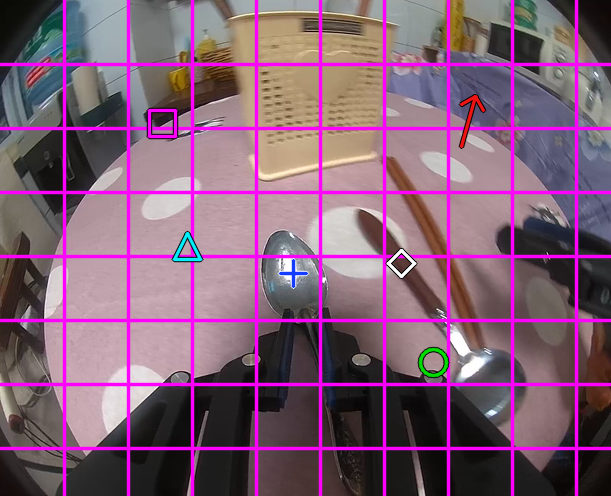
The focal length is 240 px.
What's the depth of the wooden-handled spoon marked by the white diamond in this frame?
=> 14.0 centimeters.
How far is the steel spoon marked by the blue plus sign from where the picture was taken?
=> 13.1 centimeters.
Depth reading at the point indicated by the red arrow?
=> 59.9 centimeters.
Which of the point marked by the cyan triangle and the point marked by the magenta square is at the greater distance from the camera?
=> The point marked by the magenta square.
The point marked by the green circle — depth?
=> 10.9 centimeters.
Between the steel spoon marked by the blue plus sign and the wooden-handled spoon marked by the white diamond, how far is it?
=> 6.8 centimeters.
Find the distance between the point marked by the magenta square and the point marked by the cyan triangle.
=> 81.7 centimeters.
